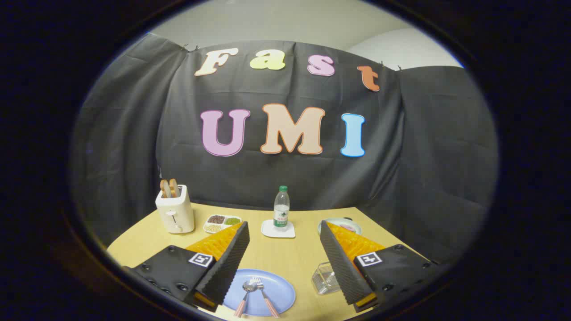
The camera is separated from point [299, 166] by 815 mm.
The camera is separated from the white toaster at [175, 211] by 374 mm.
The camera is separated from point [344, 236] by 104 mm.
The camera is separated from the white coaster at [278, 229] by 552 mm.
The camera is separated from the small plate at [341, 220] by 606 mm.
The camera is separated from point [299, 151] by 803 mm.
